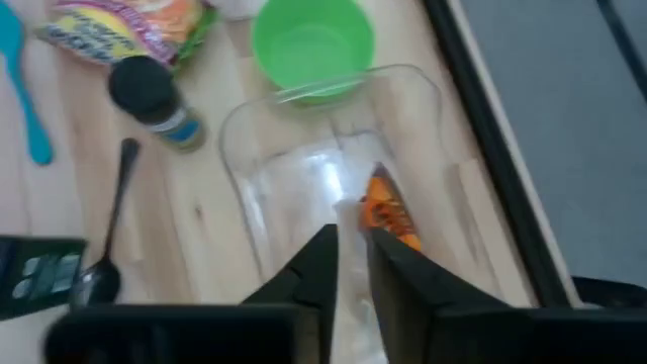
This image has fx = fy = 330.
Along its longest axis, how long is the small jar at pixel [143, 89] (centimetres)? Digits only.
9.9
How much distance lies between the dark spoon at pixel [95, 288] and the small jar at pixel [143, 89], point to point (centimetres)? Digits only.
17.8
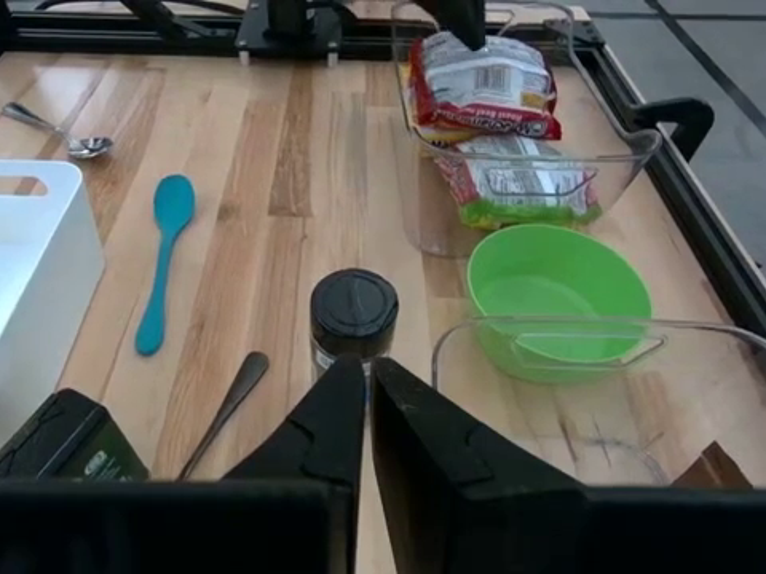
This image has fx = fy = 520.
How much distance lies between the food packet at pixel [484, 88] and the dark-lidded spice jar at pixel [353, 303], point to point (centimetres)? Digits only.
28.5
